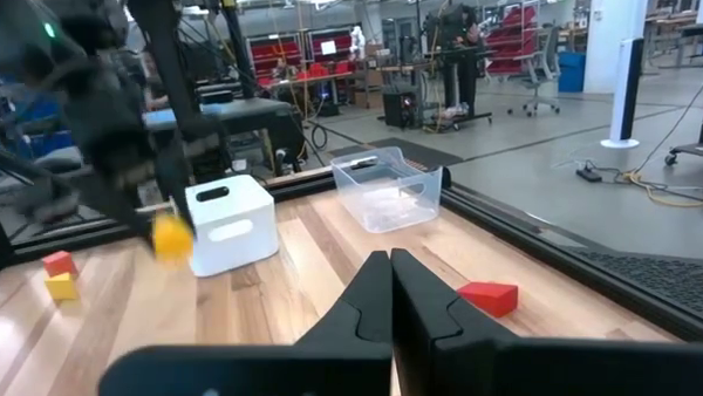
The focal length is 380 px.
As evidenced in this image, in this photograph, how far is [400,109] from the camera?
194.54 inches

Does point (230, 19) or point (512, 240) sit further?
point (230, 19)

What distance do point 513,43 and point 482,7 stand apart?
0.615 meters

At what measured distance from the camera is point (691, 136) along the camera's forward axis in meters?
3.352

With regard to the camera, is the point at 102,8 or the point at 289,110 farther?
the point at 289,110

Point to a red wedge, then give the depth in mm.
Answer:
(489, 297), 377 mm

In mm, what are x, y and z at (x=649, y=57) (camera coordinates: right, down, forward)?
(4052, -1905, 5152)

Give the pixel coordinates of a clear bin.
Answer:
(387, 190)

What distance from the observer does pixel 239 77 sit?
1.534 metres

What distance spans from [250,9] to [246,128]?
151.67 inches

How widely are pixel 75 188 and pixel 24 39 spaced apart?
116mm

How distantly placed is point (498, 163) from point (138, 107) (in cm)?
343.0

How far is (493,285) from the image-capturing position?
393 mm

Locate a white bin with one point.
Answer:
[232, 224]

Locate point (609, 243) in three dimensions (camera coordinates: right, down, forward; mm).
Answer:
(1379, 241, 2011)

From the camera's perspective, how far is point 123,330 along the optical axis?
0.429 m

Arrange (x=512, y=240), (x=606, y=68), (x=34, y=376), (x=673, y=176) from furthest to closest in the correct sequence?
(x=606, y=68) > (x=673, y=176) > (x=512, y=240) > (x=34, y=376)

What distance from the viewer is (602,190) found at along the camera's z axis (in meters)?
2.617

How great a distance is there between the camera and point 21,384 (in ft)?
1.205

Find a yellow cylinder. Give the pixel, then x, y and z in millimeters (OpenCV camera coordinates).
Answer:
[172,237], at (-149, 33, 312)

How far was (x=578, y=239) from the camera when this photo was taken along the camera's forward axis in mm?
2068
